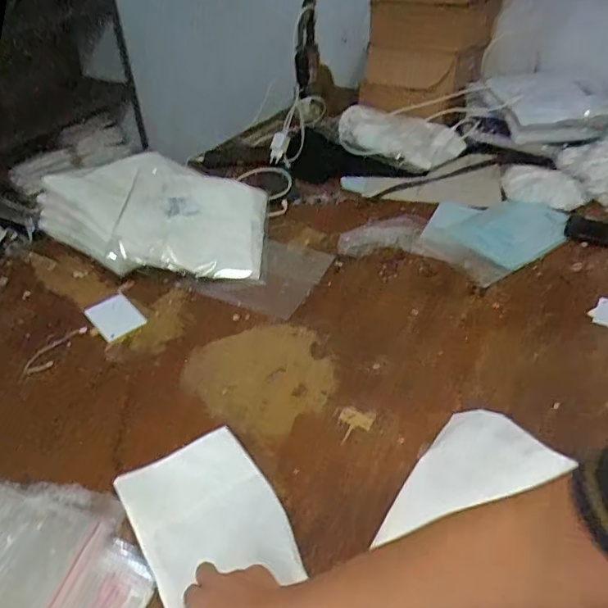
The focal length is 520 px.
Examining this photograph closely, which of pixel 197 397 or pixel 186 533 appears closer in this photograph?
pixel 186 533

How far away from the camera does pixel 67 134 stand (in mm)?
1882

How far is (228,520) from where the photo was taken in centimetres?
59.0

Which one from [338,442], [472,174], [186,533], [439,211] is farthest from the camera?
[472,174]

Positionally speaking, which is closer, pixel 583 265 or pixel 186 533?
pixel 186 533

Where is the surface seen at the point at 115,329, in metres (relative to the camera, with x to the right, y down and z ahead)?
(-0.303, 0.042, 0.842)

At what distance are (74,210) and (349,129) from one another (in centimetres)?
62.2

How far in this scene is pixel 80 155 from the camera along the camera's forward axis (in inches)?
76.66

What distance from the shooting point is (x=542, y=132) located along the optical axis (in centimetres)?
119.4

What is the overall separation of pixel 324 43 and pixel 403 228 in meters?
0.542

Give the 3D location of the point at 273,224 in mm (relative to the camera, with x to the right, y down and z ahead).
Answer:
(-60, -155, 1022)

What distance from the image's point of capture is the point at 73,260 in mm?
950

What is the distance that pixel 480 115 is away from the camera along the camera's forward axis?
1.207 meters

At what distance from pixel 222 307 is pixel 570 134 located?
0.912 metres

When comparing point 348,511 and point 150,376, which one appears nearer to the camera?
point 348,511

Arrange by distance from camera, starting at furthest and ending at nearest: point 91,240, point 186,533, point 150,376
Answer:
point 91,240 → point 150,376 → point 186,533

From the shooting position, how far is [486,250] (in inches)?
38.09

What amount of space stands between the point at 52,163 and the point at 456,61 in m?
1.443

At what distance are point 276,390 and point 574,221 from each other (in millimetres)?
726

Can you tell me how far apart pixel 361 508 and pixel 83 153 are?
5.882ft

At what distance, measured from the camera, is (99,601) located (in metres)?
0.534

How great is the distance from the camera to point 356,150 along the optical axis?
117.9 centimetres

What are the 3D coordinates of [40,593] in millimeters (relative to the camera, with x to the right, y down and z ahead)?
(-278, 306, 552)
